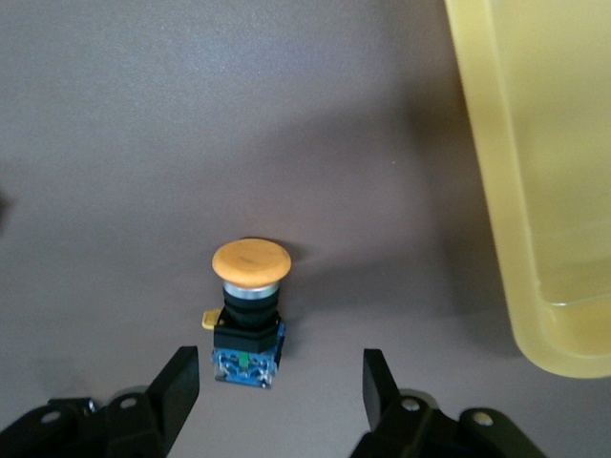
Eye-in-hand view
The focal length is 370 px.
What about the yellow button @ (249, 262), within 90 mm of the jaw tips? True or false?
true
In the end effector's frame, what is the left/right and up/down move toward the yellow tray @ (536, 56)? I need it in mm. Just the number. Positive means right and up.
[+108, +134]
Along the line the hand is pointing, how far ahead of the fingertips does the yellow tray @ (536, 56) lie? I need it in mm. Just the number.
6
